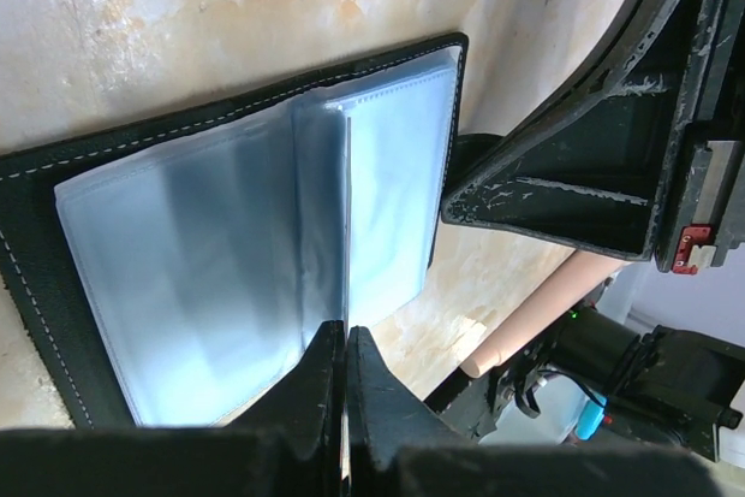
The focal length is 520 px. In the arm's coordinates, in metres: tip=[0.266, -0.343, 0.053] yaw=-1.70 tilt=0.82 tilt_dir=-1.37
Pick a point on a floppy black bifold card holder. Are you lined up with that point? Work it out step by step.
Floppy black bifold card holder: pixel (7, 182)
Spot straight below the gripper: (279, 295)
Offset right in the picture ≈ -0.059 m
Offset up in the picture ≈ 0.059 m
Picture right, in the arm's axes = (cos(yaw), sin(yaw)) = (cos(-1.70), sin(-1.70)) = (-0.129, -0.992)
Picture up, in the arm's axes = (-sin(yaw), cos(yaw)) = (0.992, -0.129)
Move = offset right × picture right + offset up × picture up = -0.059 × (-0.129, -0.992) + 0.059 × (0.992, -0.129) = (0.066, 0.051) m
Target = tip + move = (0.266, -0.343) + (0.066, 0.051) = (0.332, -0.292) m
Distance to move = √(0.066² + 0.051²) = 0.083 m
Lined up (within 0.02 m)? 0.083 ≥ 0.02, so no
